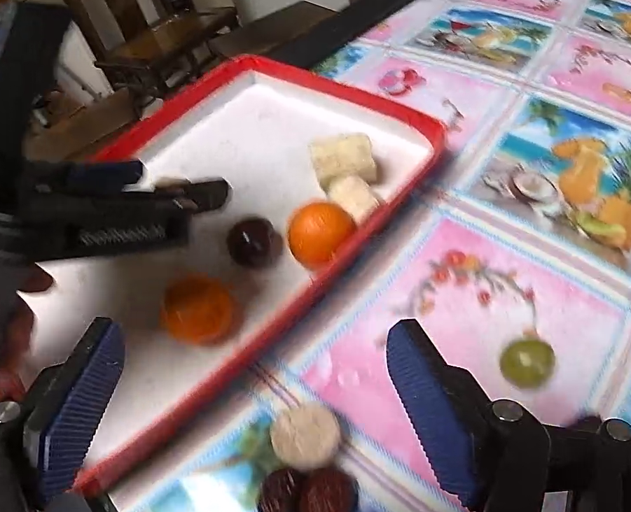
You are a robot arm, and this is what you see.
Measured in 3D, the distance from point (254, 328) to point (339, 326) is 2 inches.
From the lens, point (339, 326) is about 9 inches away.
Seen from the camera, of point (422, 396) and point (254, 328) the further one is point (254, 328).
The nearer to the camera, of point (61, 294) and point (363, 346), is point (363, 346).
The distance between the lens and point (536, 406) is 7 inches.
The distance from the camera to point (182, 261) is 10 inches.
